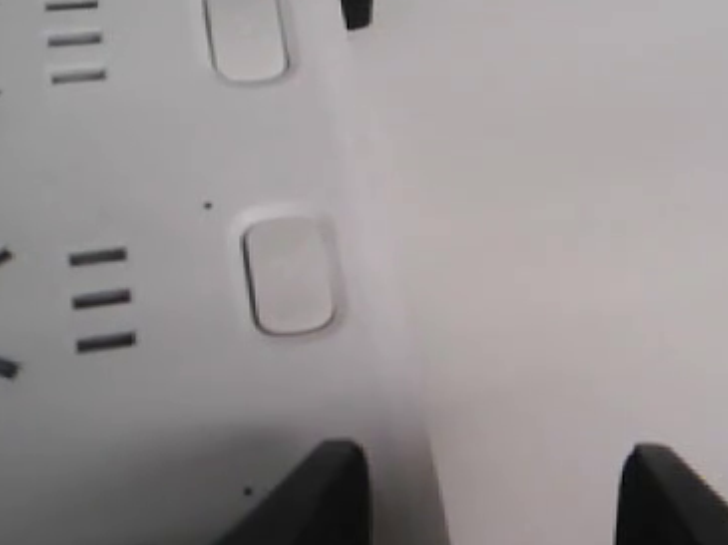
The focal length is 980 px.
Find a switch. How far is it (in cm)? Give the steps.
Location: (246, 26)
Opposite edges: (210, 37), (282, 28)
Apparent size = √((282 - 210)² + (37 - 28)²) = 73 px
True size ≈ 1.1 cm
Distance = focal length × true size / apparent size = 980 × 1.1 / 73 = 14.8 cm
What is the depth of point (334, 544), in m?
0.11
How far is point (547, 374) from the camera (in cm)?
17.6
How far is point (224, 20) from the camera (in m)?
0.16
